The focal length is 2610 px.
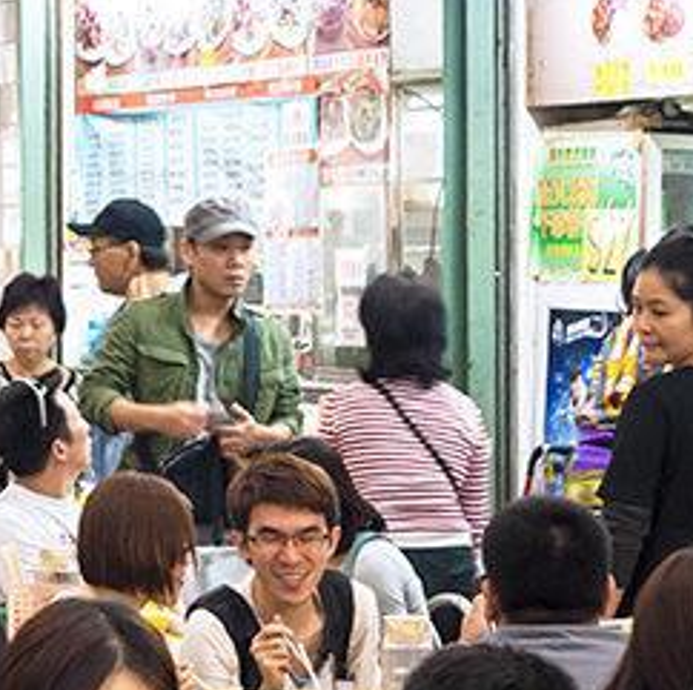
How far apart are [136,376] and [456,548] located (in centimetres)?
137

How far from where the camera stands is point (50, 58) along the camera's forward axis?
12.1 m

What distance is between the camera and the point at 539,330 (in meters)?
9.37

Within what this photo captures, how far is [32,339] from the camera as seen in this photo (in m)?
9.85

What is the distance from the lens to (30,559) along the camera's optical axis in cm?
718

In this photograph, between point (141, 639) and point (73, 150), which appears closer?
point (141, 639)

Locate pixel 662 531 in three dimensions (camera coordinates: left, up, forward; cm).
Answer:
(-81, -48, 670)

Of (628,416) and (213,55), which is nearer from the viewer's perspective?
(628,416)

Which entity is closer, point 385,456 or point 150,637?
point 150,637

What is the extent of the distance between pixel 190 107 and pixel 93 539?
17.5 feet

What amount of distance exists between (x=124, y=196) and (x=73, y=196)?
1.13ft

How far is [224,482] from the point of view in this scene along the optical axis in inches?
326

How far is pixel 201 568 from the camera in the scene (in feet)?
24.1

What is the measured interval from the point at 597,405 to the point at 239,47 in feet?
8.21

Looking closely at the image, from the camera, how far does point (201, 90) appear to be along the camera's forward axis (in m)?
11.2

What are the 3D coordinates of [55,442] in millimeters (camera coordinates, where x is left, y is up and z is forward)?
(828, -277, 7421)

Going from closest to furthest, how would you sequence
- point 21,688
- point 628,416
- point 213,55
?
point 21,688 < point 628,416 < point 213,55

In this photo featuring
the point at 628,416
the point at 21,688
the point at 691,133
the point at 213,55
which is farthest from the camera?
the point at 213,55

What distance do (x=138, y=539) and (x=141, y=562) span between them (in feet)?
0.19

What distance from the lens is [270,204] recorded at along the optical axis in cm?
1076

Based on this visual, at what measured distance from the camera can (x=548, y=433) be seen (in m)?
9.41

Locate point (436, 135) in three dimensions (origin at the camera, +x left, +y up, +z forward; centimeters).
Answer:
(-33, 77, 969)

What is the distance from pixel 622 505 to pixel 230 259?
2148 millimetres
